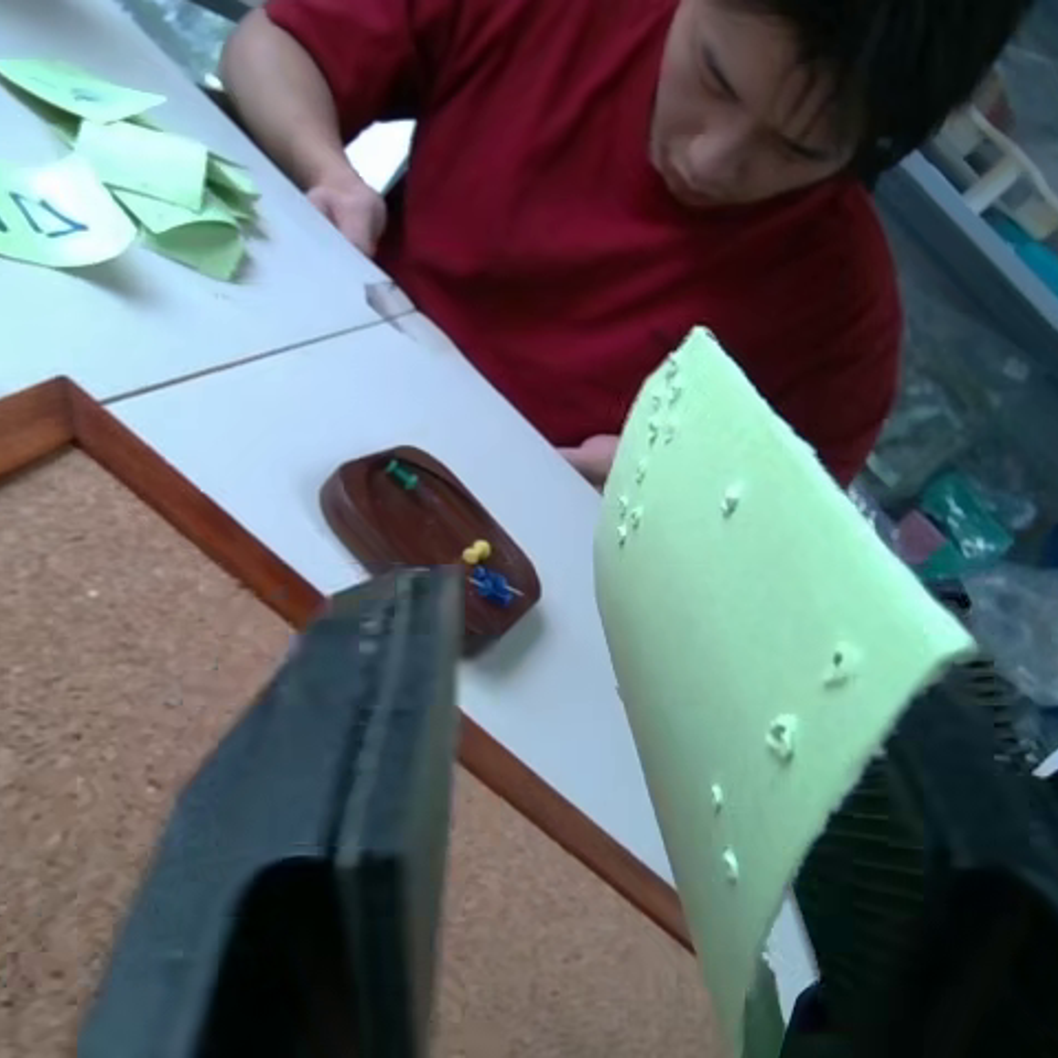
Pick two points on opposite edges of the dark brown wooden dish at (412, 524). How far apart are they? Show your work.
True size ≈ 8.9 cm
Opposite edges: (348, 461), (512, 624)
Size in pixels = √((512 - 348)² + (624 - 461)²) = 231 px
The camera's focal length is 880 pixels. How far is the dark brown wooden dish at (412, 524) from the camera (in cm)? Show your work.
Distance from the camera = focal length · true size / size in pixels = 880 · 8.9 / 231 = 33.9 cm
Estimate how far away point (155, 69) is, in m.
0.544
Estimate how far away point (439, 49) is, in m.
0.724
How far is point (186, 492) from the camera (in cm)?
24.5
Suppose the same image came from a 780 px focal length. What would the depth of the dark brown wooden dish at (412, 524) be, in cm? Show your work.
Distance from the camera = focal length · true size / size in pixels = 780 · 8.9 / 231 = 30.1 cm
